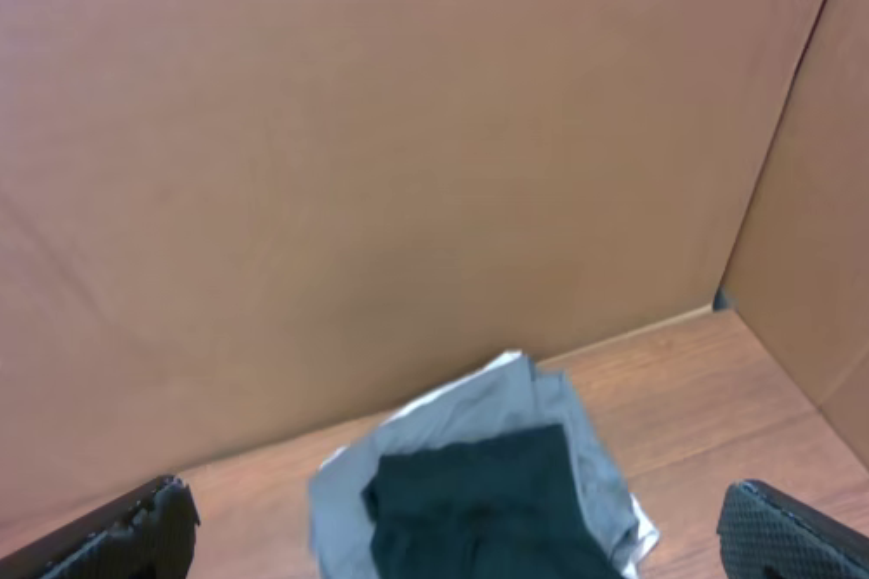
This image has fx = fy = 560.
To center the black garment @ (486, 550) on the gripper's axis, what sideways and vertical motion is required? Use centimeters. Reply in plain English.
Jog 2.4 cm right and 31.3 cm down.
Looking down the gripper's axis, how far ahead of the tips is the black garment? Use centimeters. Reply in plain English.
27.0 cm in the pointing direction.
